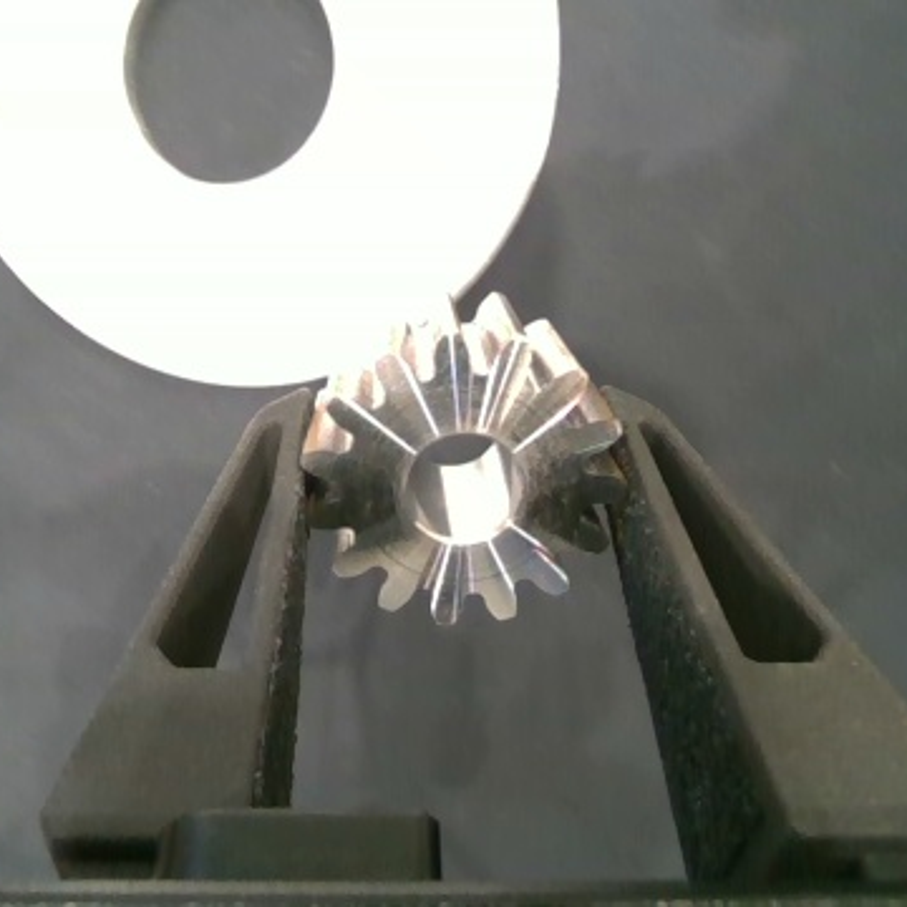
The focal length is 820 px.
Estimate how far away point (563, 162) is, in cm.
17.8
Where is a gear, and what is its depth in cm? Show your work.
Position in the image: (457, 505)
Edge pixels: (337, 563), (589, 382)
Apparent size = √((589 - 337)² + (563 - 382)²) = 310 px
Physical size ≈ 4.1 cm
Depth = focal length × physical size / apparent size = 820 × 4.1 / 310 = 10.8 cm
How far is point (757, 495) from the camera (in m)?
0.192
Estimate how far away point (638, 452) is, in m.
0.100
